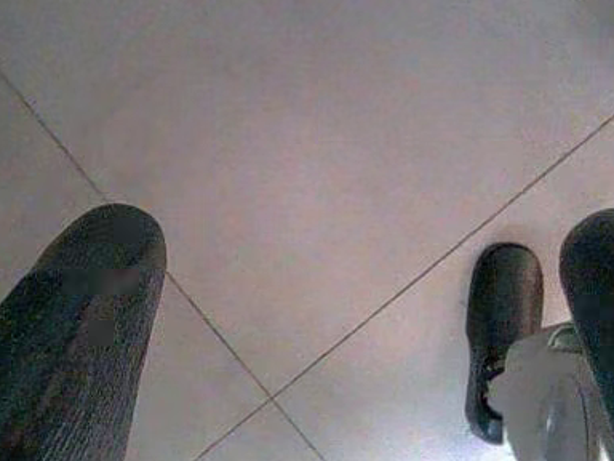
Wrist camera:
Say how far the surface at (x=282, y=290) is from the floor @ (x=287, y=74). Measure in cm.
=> 20.9 cm
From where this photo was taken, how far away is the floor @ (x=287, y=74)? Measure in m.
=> 0.623 m
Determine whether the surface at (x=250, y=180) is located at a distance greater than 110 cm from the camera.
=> No
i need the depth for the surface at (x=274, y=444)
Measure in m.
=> 0.645 m
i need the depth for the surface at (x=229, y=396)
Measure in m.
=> 0.649 m
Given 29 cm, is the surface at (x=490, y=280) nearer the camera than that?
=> No
